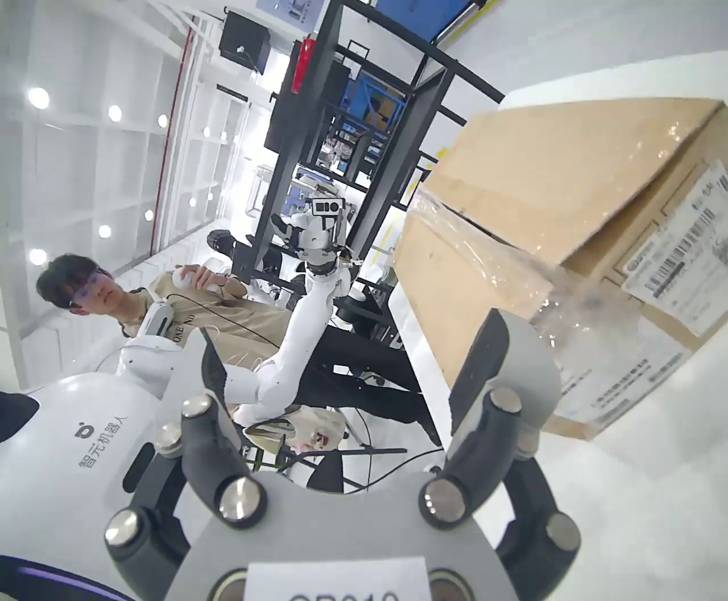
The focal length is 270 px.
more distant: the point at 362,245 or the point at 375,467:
the point at 375,467
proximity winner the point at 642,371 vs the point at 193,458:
the point at 193,458
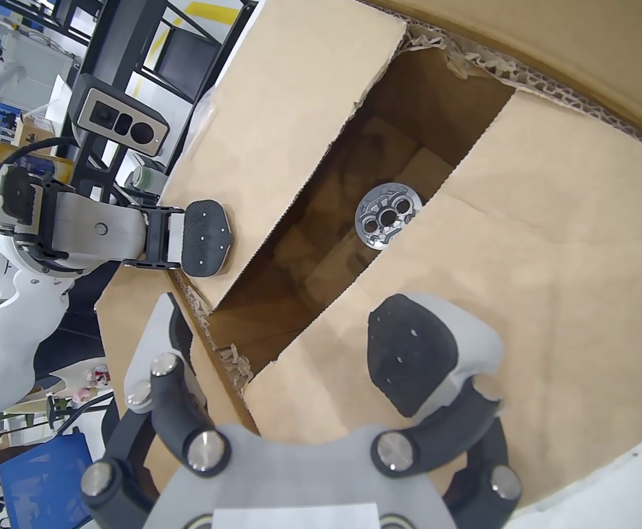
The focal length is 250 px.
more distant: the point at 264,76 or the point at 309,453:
the point at 264,76
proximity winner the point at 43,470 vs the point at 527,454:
the point at 527,454
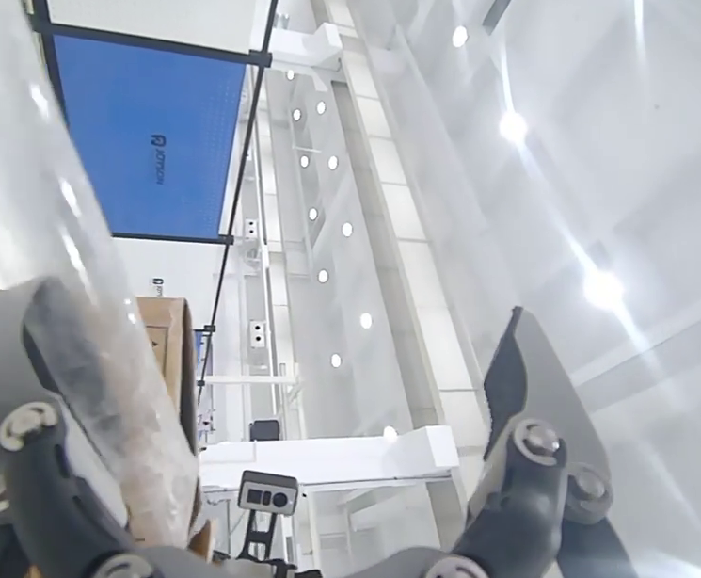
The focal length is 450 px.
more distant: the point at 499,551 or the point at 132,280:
the point at 132,280
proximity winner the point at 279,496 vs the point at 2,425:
the point at 2,425
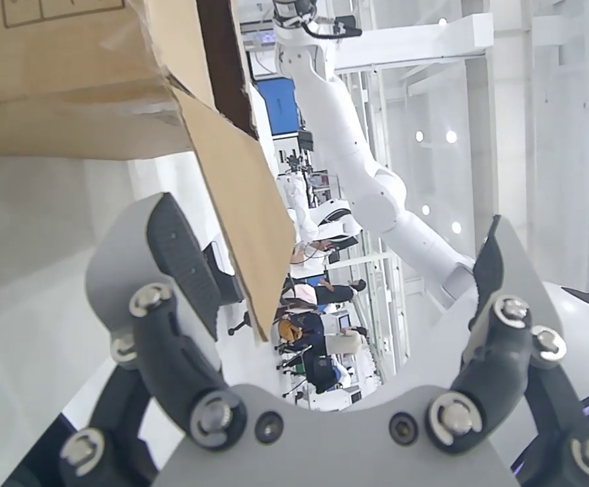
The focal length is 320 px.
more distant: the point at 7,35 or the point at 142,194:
the point at 142,194
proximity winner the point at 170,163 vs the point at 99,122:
the point at 99,122
